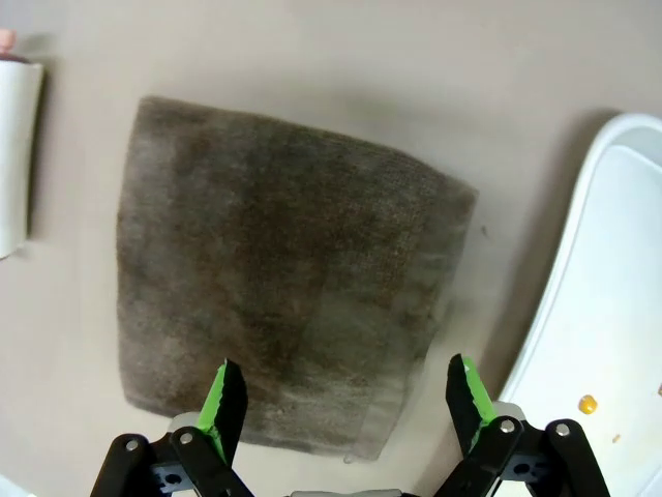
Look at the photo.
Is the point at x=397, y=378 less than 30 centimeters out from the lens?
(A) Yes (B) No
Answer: A
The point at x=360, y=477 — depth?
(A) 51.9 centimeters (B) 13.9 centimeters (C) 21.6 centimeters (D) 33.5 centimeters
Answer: C
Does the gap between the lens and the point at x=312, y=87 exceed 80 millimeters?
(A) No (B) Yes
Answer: B
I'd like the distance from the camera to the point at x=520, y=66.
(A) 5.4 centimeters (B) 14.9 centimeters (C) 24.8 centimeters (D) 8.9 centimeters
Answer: B
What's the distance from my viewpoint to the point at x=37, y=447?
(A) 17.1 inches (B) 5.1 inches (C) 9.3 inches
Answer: C
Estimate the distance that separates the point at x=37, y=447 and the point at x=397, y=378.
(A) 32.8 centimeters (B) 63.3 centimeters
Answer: A
